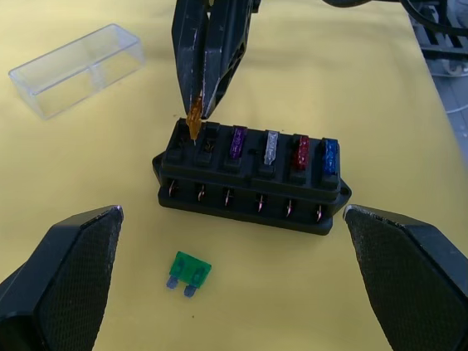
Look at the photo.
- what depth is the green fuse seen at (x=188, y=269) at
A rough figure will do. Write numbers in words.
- One hundred sixty-six millimetres.
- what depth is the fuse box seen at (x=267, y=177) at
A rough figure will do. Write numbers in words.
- One hundred seventy millimetres.
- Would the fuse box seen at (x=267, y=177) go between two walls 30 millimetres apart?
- No.
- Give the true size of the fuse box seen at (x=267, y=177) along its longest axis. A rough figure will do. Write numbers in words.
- One hundred eighteen millimetres.
